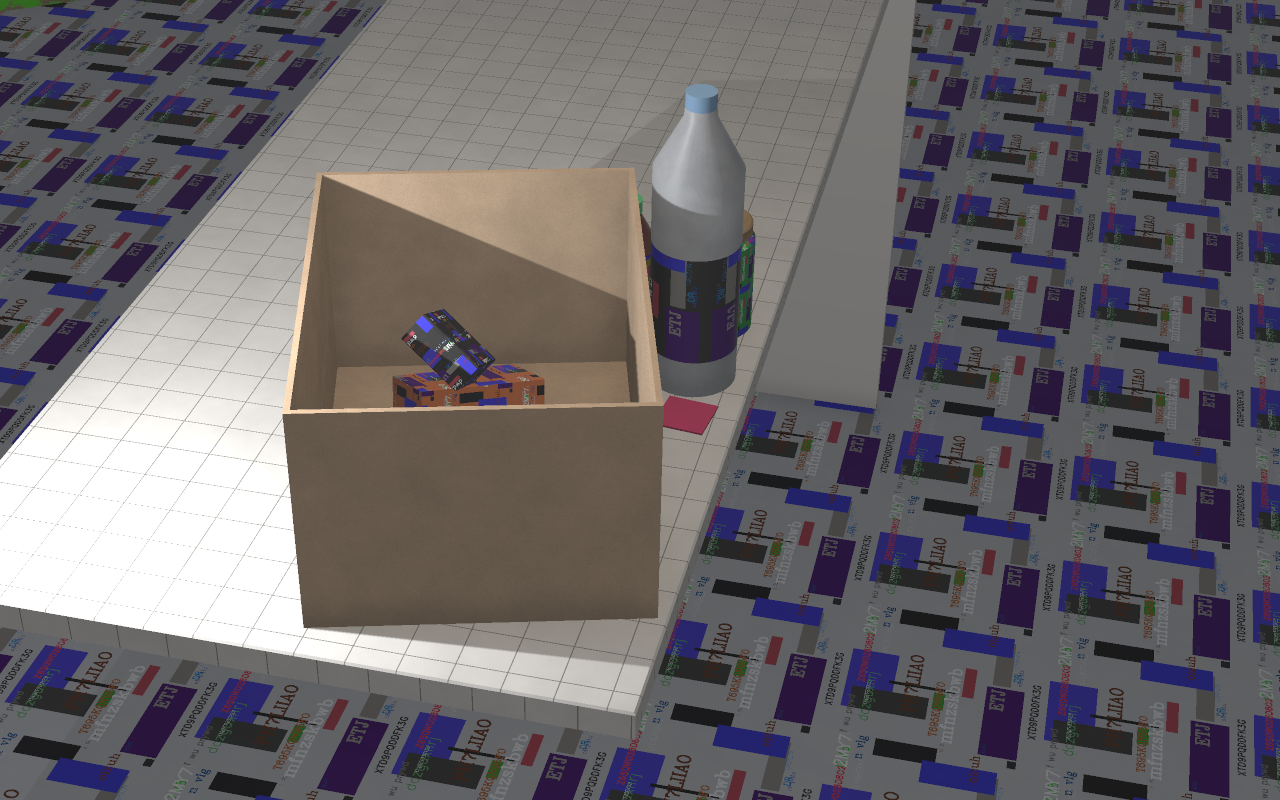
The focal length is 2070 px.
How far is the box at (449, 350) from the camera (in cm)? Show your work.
Actual size ≈ 7.1 cm
Edges: (419, 320), (477, 377)
Size in the image = √((477 − 419)² + (377 − 320)²) = 81 px
Distance from the camera = focal length × actual size ÷ size in the image = 2070 × 7.1 ÷ 81 = 181.4 cm
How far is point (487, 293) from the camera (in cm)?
203.7
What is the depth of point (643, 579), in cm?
174.5
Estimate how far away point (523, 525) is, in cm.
170.4
